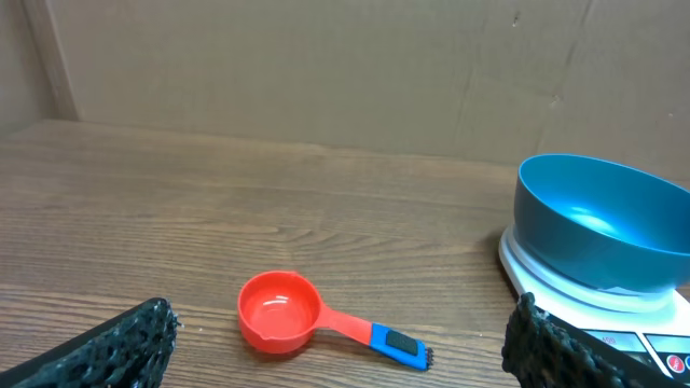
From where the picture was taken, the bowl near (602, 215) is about 38 cm away.
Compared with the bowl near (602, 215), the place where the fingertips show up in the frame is lower.
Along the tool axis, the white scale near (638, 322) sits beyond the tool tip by 14 cm.
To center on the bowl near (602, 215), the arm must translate right.
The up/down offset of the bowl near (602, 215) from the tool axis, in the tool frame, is 11 cm down.
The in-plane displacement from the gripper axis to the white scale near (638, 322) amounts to 25 cm to the right and 15 cm down.
